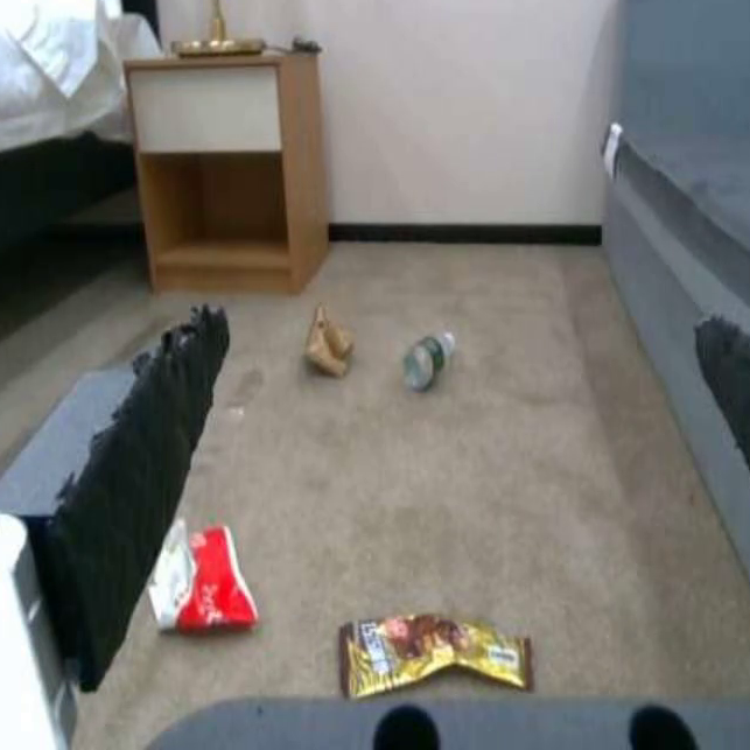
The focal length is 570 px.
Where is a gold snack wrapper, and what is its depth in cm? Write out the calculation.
Position in the image: (387, 654)
Opposite edges: (339, 658), (531, 650)
Apparent span = √((531 - 339)² + (658 - 650)²) = 192 px
Physical span ≈ 20.6 cm
Distance from the camera = focal length × physical span / apparent span = 570 × 20.6 / 192 = 61.2 cm
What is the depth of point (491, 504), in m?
0.81
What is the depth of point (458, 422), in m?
0.97
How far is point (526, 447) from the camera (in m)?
0.91
